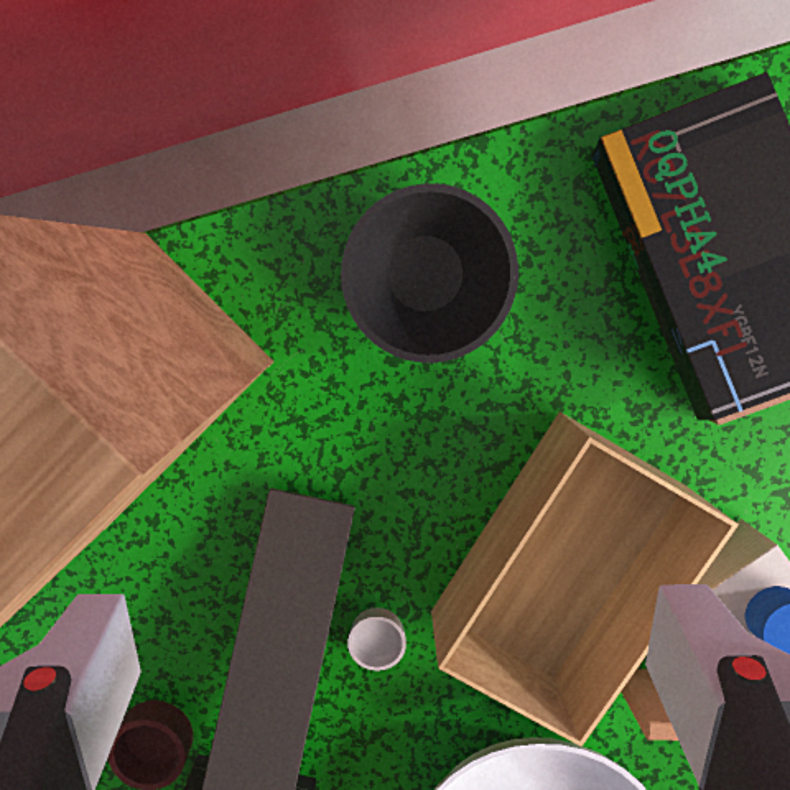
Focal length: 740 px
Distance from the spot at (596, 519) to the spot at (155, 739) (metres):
0.28m
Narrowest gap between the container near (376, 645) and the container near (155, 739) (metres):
0.11m
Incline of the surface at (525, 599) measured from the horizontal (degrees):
0°
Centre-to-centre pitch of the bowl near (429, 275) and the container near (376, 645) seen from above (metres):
0.20m
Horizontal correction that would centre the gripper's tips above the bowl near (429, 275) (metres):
0.06m
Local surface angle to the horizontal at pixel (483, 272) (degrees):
55°
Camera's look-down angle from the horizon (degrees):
80°
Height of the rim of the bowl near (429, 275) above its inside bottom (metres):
0.04m
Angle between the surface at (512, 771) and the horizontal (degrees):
2°
